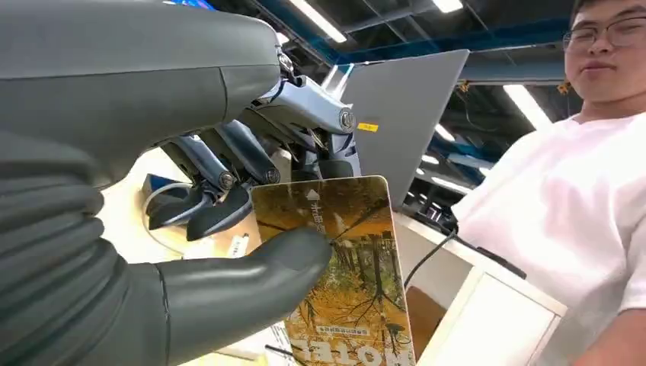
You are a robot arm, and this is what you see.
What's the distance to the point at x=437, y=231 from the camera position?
412 millimetres

